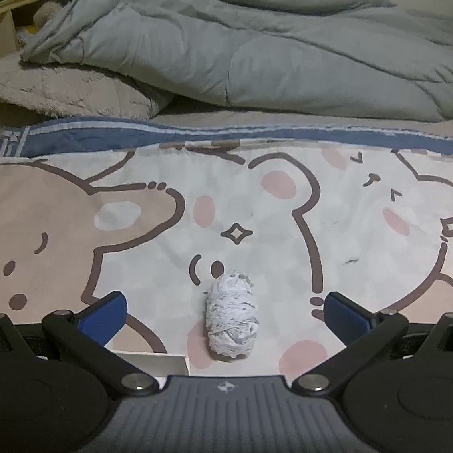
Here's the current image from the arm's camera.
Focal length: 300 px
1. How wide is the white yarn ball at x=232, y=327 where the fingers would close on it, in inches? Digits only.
1.8
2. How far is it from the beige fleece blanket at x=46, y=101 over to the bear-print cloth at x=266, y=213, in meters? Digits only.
0.422
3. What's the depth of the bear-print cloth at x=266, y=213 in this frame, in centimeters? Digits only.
37.1
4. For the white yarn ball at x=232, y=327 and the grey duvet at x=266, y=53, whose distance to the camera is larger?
grey duvet
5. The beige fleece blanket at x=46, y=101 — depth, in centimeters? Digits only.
42.4
